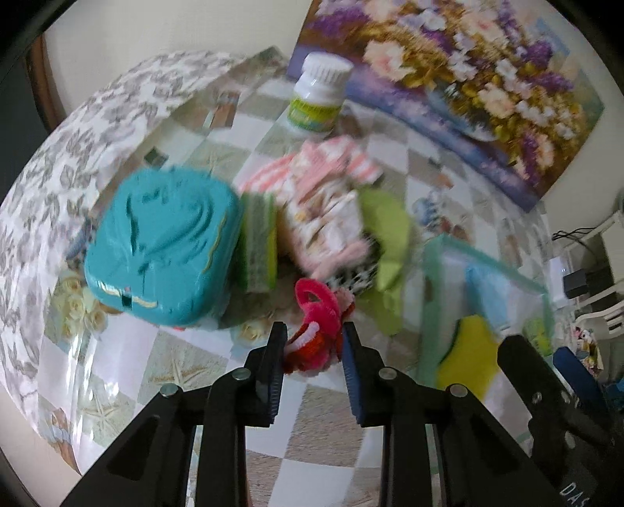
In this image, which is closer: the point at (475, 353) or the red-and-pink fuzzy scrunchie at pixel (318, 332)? the red-and-pink fuzzy scrunchie at pixel (318, 332)
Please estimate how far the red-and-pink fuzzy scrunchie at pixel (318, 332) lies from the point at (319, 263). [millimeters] about 48 mm
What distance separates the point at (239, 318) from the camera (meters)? about 0.176 m
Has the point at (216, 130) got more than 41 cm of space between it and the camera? no
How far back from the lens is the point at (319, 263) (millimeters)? about 147 mm
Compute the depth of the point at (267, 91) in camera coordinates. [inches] about 11.4 in
